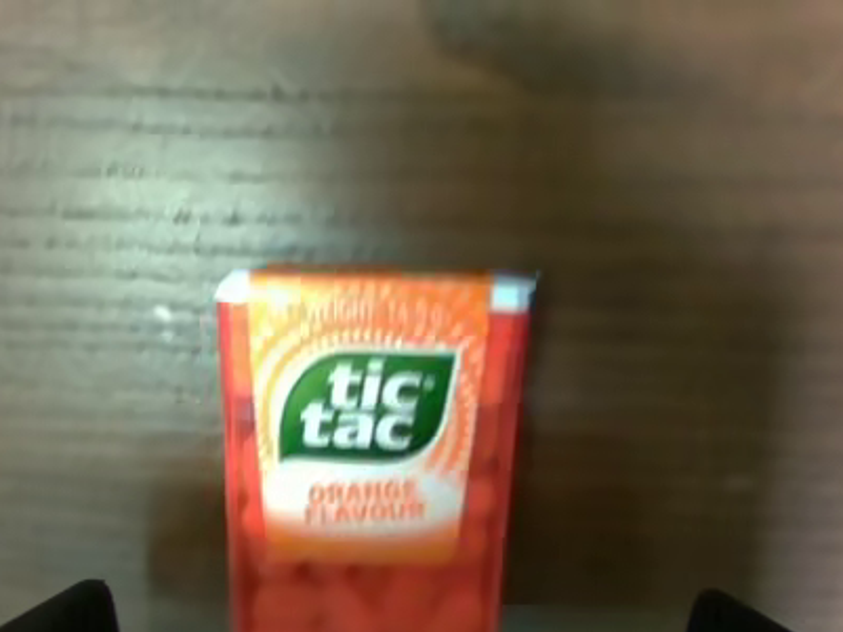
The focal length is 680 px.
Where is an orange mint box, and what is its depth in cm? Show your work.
Pixel: (371, 357)
Edge pixels: (227, 492), (507, 501)
Apparent size = sqrt((507 - 227)^2 + (501 - 492)^2) = 280 px
True size: about 3.7 cm
Depth = focal length * true size / apparent size = 680 * 3.7 / 280 = 9.0 cm
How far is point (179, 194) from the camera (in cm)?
9.1
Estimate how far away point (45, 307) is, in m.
0.095
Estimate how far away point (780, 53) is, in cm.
8.7
